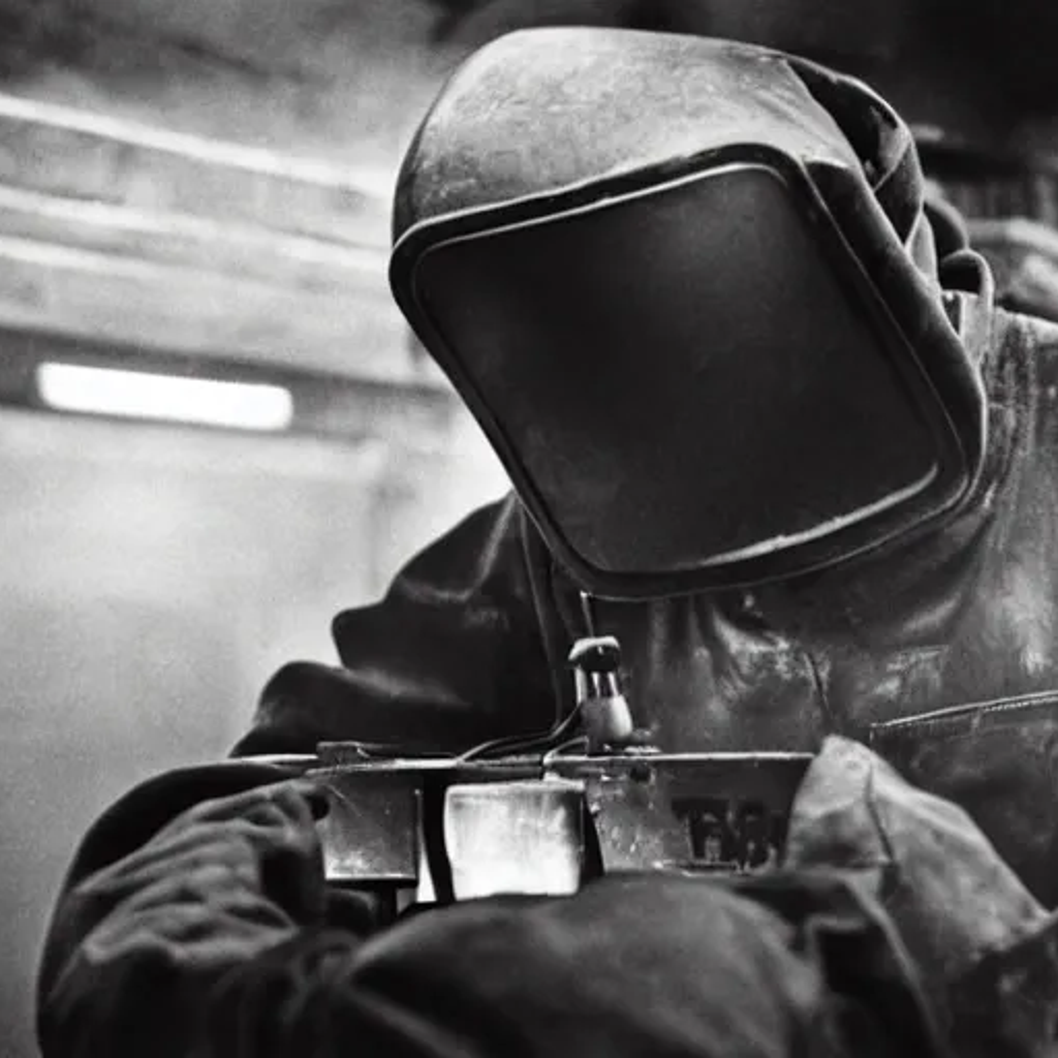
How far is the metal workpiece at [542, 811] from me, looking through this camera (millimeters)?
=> 1323 millimeters
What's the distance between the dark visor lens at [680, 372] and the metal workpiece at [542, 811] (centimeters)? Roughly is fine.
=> 25 centimeters
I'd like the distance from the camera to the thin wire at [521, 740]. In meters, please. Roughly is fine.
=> 1.45 meters
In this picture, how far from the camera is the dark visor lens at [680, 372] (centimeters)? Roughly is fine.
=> 146 centimeters
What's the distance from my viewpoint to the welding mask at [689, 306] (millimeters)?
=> 1451 millimeters
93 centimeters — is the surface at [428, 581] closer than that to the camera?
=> nope
